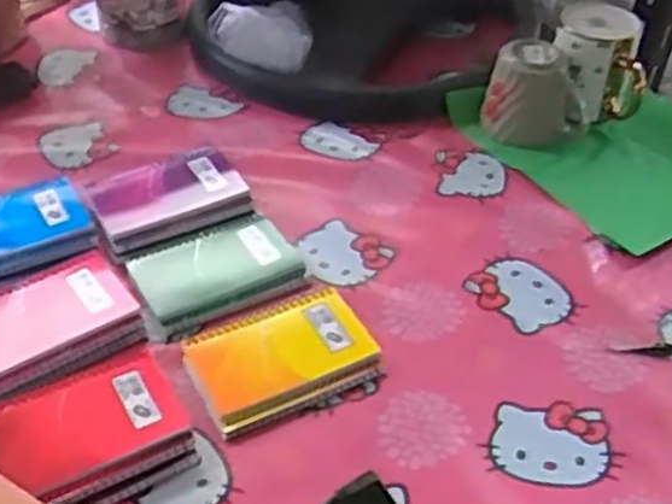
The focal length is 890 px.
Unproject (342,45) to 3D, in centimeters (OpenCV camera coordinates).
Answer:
(0.7, -23.8, 102.8)

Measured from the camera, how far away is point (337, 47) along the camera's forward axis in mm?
1025

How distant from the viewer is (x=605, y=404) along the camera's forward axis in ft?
2.135

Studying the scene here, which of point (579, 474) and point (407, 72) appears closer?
point (579, 474)

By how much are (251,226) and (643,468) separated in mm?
368

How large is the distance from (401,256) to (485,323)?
3.82 inches

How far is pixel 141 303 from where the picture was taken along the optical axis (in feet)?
2.311

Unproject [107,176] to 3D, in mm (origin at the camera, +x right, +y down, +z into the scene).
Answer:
(-214, -71, 835)

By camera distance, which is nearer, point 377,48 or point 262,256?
point 262,256

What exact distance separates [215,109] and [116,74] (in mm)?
127

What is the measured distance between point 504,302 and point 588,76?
0.287 m

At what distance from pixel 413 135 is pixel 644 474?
1.351 ft

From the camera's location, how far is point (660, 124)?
89.5cm

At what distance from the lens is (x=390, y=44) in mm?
1041

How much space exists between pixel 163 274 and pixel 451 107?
1.178ft

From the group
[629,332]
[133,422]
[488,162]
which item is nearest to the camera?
[133,422]

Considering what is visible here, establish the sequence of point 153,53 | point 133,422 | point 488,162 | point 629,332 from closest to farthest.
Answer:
point 133,422
point 629,332
point 488,162
point 153,53

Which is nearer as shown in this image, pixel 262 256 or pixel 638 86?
pixel 262 256

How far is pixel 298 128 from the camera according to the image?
906 mm

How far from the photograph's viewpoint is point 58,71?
0.991 meters

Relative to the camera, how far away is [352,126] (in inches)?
35.08

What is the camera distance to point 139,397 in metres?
0.622

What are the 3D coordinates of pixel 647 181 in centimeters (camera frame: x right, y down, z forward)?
(28.7, -6.5, 82.9)
